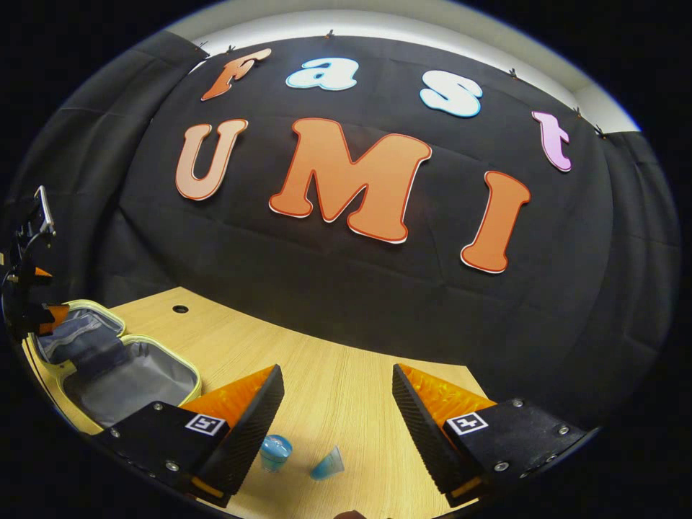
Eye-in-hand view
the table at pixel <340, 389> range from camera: 18 inches
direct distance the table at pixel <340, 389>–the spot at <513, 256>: 24 inches
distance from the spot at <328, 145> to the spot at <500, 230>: 21 inches
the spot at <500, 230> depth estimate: 21 inches
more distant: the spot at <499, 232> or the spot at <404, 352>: the spot at <404, 352>
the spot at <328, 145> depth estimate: 21 inches
